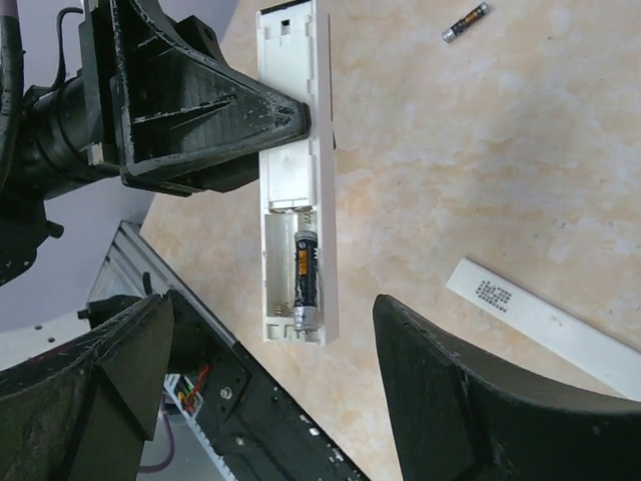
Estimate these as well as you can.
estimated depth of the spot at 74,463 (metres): 0.075
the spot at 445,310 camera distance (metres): 0.375
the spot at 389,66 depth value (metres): 0.455
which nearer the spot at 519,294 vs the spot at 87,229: spot at 519,294
